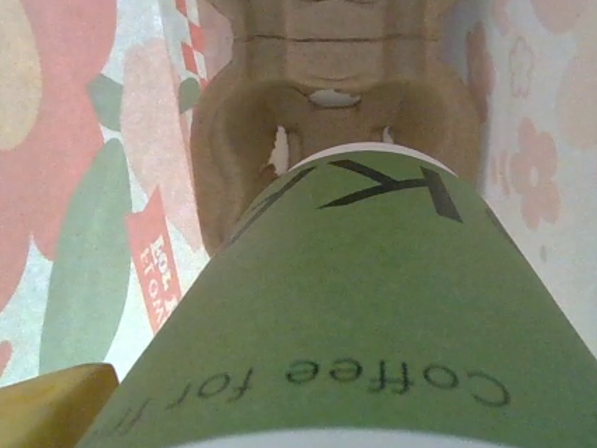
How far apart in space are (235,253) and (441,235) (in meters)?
0.032

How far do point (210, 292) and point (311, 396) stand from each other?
30 mm

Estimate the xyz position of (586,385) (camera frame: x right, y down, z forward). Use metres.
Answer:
(0.032, 0.018, 0.061)

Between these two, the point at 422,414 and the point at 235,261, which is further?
the point at 235,261

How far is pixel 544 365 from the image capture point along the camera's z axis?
0.200ft

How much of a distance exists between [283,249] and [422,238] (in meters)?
0.020

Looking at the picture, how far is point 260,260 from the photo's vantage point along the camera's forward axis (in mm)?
79

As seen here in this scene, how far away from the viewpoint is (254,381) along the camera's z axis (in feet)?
0.187

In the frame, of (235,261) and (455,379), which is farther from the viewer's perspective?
(235,261)

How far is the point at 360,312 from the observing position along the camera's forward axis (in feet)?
0.212

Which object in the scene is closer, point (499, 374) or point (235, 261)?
point (499, 374)

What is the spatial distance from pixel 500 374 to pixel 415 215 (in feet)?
0.102

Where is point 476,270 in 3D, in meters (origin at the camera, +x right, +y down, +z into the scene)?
(0.024, 0.006, 0.074)

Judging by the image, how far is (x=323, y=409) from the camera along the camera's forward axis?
5.2 centimetres

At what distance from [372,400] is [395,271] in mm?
22

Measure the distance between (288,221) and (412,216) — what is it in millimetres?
19

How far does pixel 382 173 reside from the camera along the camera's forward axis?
0.317 feet

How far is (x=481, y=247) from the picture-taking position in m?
0.080

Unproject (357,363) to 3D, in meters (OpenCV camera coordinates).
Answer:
(0.006, 0.014, 0.057)

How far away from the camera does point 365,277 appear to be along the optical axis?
70 mm

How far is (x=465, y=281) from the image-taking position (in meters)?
0.071
